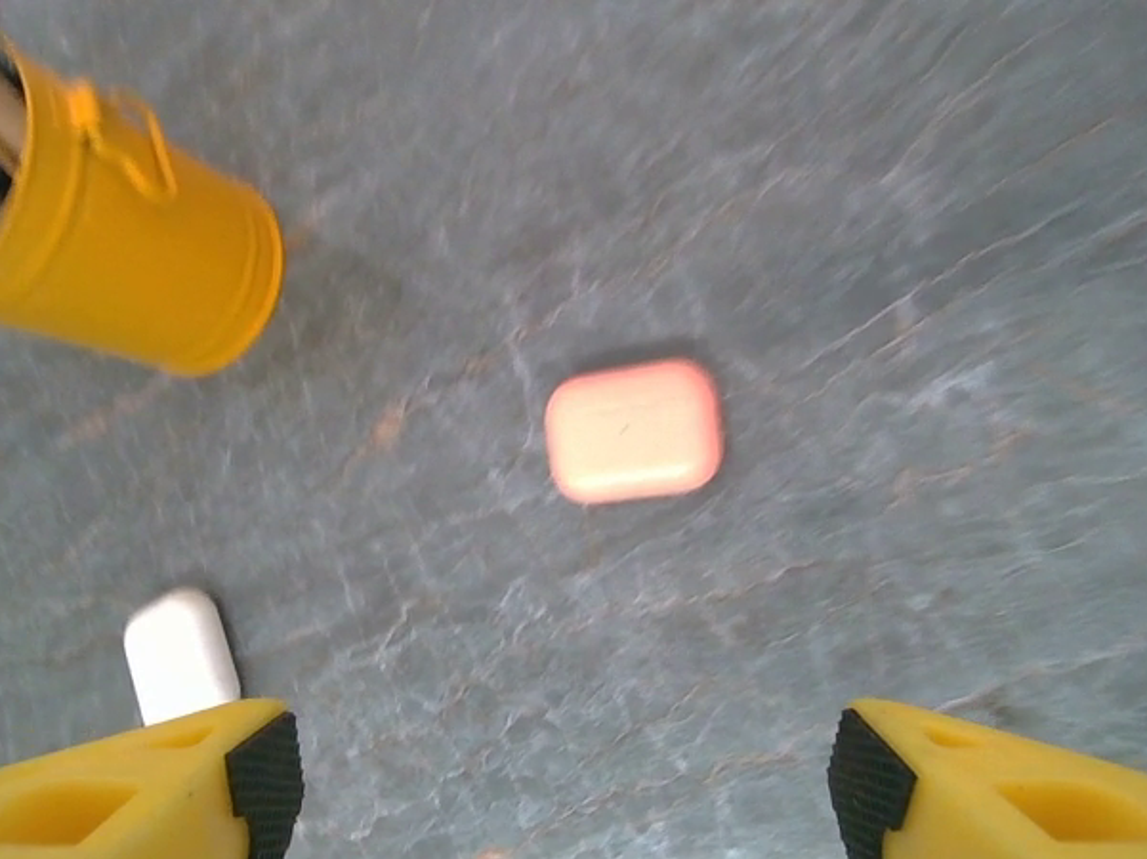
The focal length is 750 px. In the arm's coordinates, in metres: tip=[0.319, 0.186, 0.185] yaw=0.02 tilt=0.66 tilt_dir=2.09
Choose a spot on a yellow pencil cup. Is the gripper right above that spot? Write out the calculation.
Yellow pencil cup: at (123, 249)
Spot straight below the gripper: (741, 611)
Gap right in the image: about -0.196 m
Gap up in the image: about 0.124 m
Image right, in the arm's axes = (cos(yaw), sin(yaw)) = (cos(0.02), sin(0.02)) = (1.000, 0.020)
Image up, in the arm's axes = (-sin(yaw), cos(yaw)) = (-0.020, 1.000)
Move = gap right * image right + gap up * image up = -0.196 * (1.000, 0.020) + 0.124 * (-0.020, 1.000) = (-0.198, 0.120) m
Target = tip + move = (0.319, 0.186) + (-0.198, 0.120) = (0.121, 0.306) m
Length of the move = sqrt((-0.198)^2 + 0.120^2) = 0.232 m
Lined up (within 0.02 m)? 0.232 >= 0.02, so no
